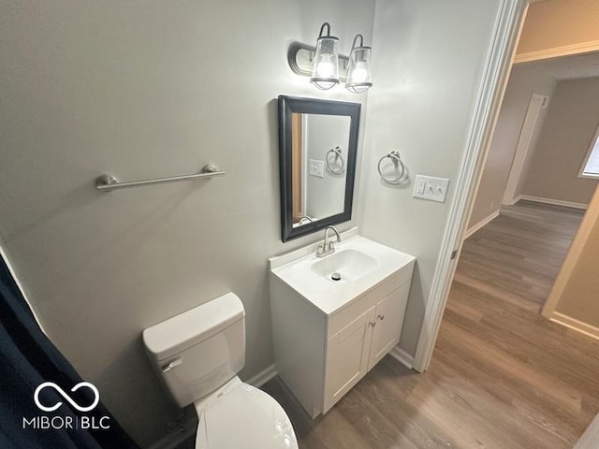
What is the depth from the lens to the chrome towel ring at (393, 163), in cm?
147.0
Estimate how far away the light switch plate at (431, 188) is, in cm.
135.6
